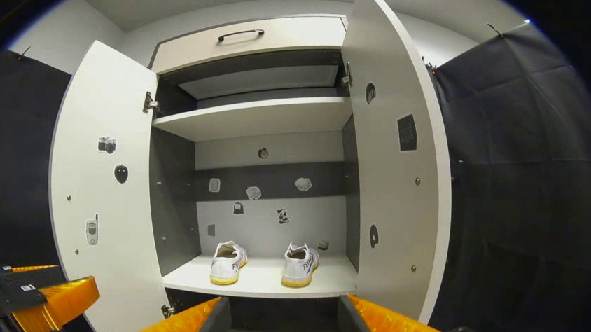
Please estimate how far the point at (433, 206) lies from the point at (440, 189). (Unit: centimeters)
I'd say 1.8 cm.
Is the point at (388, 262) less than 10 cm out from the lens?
no
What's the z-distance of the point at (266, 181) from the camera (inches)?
Roughly 28.3 in.
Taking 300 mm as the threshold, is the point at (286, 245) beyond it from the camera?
yes
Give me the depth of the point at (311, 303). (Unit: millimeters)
602 mm or so.
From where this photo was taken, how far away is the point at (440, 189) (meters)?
Somewhere near 0.159 m.
